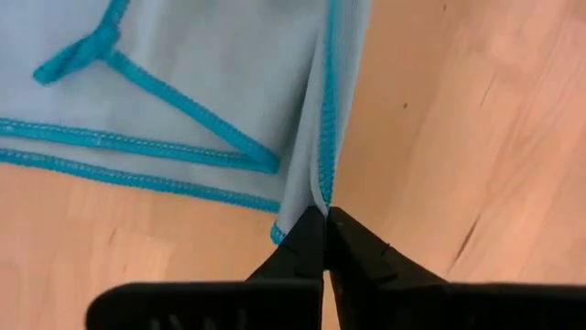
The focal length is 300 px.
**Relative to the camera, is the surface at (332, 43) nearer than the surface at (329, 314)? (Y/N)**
Y

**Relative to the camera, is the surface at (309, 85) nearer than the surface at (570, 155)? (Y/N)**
Y

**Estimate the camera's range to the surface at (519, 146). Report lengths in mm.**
151 mm

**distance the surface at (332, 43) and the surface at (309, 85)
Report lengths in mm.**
20 mm

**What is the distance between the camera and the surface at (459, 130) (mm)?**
144 mm

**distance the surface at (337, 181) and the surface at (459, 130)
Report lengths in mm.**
65 mm

